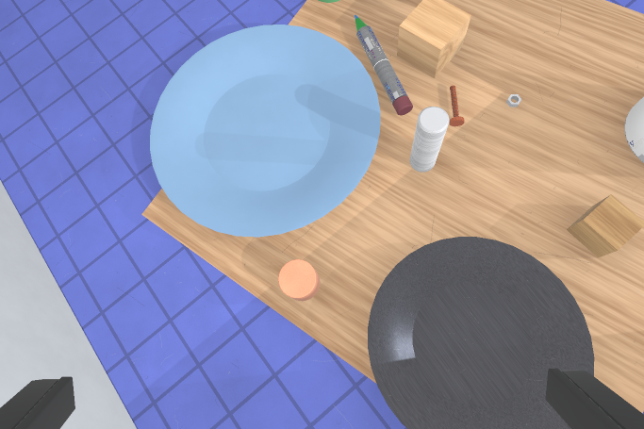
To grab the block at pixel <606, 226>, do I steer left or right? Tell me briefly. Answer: Right, I think.
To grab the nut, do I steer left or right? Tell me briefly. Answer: Right, I think.
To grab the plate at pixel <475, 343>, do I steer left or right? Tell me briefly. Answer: Right, I think.
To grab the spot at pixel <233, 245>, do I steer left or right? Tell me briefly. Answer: Left, I think.
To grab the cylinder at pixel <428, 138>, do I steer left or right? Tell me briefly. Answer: Right, I think.
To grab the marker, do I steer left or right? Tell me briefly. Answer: Right, I think.
